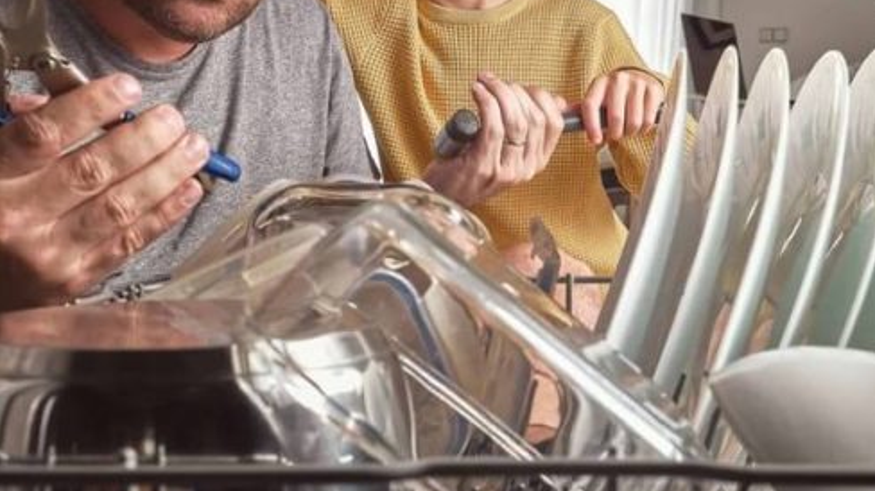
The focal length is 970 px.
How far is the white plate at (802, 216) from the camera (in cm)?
38.5
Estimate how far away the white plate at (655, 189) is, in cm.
36.9
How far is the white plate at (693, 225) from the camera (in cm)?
35.2
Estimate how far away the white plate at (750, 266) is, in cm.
35.4
